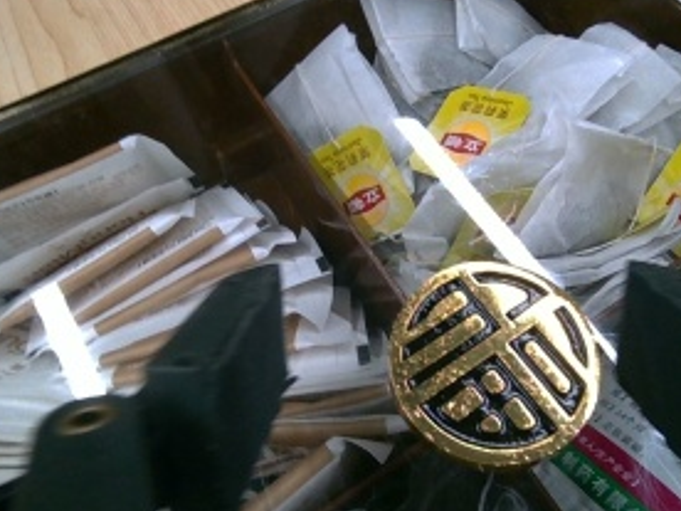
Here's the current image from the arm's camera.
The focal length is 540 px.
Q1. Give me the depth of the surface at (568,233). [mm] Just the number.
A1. 131

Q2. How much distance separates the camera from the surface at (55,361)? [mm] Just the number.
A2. 139

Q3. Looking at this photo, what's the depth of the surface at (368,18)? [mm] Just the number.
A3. 168

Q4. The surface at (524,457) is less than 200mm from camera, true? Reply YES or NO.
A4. YES

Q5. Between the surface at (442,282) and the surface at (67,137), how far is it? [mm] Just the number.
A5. 121

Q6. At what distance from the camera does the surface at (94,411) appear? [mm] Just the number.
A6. 65

